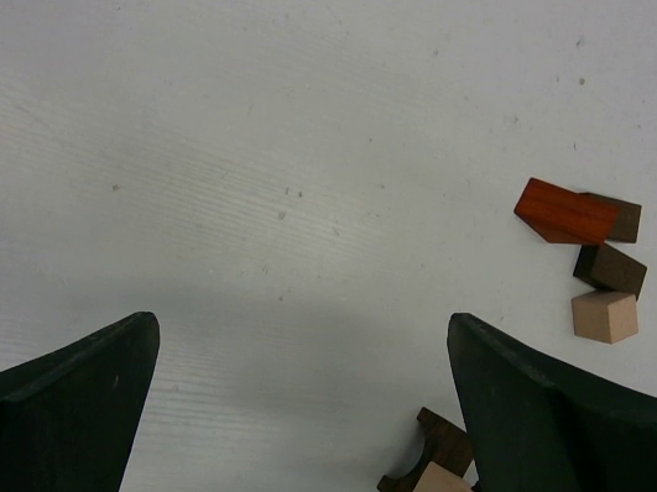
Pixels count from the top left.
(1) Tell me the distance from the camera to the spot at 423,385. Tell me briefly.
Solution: Somewhere near 31.2 cm.
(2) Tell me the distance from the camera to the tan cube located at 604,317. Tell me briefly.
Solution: Somewhere near 34.0 cm.
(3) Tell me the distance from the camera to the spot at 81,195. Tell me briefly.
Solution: Somewhere near 22.7 cm.
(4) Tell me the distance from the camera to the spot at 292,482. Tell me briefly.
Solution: Somewhere near 27.5 cm.
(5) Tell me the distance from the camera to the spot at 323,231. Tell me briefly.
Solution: Somewhere near 27.9 cm.
